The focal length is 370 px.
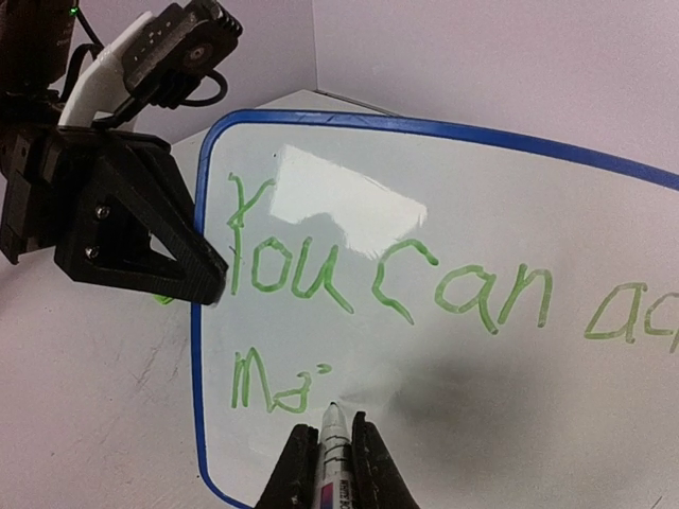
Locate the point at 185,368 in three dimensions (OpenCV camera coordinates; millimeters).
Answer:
(-116, 90, 265)

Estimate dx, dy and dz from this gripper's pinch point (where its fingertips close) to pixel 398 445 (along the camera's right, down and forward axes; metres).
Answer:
(0.025, 0.029, 0.043)

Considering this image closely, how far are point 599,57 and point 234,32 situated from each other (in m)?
0.453

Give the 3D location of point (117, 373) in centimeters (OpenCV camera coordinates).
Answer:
(-18.0, 10.0, 26.0)

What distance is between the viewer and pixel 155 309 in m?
0.309

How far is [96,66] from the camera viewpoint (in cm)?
12.5

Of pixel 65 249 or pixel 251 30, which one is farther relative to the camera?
pixel 251 30

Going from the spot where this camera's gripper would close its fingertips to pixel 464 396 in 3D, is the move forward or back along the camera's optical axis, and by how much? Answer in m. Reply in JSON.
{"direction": "forward", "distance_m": 0.031}

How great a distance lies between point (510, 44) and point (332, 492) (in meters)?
0.547

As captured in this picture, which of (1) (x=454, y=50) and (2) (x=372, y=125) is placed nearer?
(2) (x=372, y=125)

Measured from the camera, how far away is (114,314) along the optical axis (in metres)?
0.305

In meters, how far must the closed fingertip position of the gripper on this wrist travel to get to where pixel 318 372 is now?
0.049

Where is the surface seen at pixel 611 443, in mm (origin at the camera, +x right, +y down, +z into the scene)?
(117, 79, 107)

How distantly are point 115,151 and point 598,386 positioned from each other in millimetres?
220

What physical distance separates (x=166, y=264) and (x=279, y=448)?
0.102 m

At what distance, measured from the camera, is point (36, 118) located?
0.479 feet

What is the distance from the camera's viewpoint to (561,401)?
0.113 m

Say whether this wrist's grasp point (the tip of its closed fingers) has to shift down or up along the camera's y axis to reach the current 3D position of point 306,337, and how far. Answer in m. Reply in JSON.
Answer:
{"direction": "up", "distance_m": 0.018}

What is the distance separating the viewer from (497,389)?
121 millimetres

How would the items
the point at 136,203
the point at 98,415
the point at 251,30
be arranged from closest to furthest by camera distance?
the point at 136,203
the point at 98,415
the point at 251,30

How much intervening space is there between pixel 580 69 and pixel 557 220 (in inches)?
16.58

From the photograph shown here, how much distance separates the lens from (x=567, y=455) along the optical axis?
11.4 cm

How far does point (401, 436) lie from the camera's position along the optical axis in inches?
5.34

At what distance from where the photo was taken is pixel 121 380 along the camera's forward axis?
0.839 ft

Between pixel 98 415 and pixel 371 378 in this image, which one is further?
pixel 98 415

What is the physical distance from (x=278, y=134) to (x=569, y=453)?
0.577 ft

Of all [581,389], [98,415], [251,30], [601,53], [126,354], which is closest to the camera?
[581,389]
